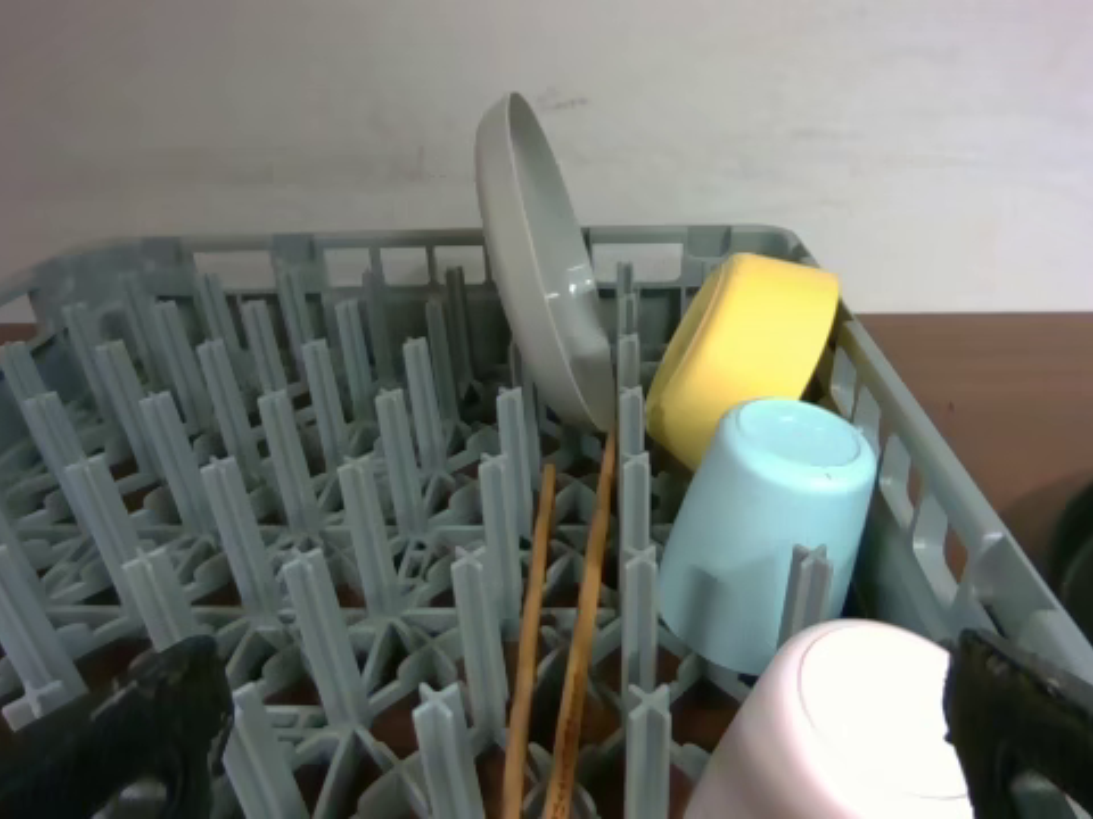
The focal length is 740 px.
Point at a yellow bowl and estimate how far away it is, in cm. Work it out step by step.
Location: (752, 333)
Edges: (687, 465), (789, 262)
Size in pixels = √((789 − 687)² + (465 − 262)²) = 227 px
Physical size ≈ 10.2 cm
Depth = focal length × physical size / size in pixels = 740 × 10.2 / 227 = 33.3 cm
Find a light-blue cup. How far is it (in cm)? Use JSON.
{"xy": [777, 499], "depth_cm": 24.3}
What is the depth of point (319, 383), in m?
0.387
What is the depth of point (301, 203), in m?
0.584
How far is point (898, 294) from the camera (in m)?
0.608
